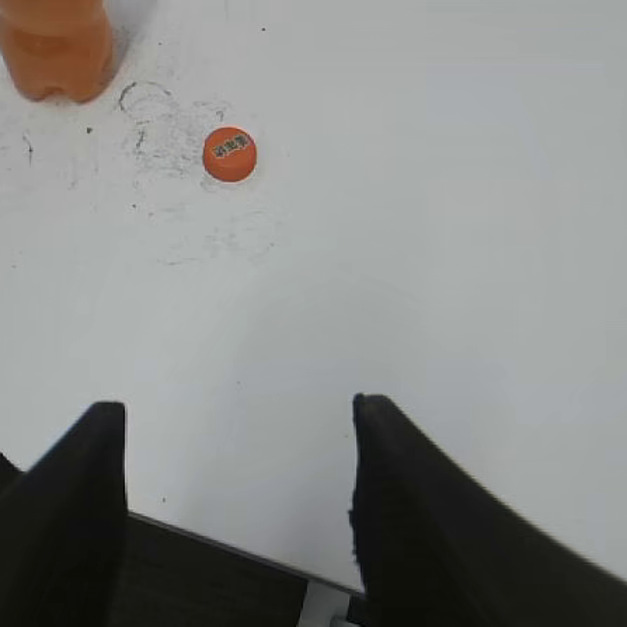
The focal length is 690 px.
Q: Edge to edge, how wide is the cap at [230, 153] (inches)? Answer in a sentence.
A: The width of the cap at [230, 153] is 1.1 inches.
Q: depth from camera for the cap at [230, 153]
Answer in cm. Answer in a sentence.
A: In camera coordinates, the cap at [230, 153] has a depth of 36.8 centimetres.
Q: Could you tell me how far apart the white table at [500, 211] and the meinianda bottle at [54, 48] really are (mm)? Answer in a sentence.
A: The white table at [500, 211] and the meinianda bottle at [54, 48] sit about 252 millimetres from each other.
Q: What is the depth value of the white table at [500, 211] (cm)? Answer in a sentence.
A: In this image, the depth of the white table at [500, 211] is roughly 38.4 centimetres.
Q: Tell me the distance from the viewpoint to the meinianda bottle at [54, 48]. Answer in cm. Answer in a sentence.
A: The distance between the lens and the meinianda bottle at [54, 48] is 34.8 centimetres.
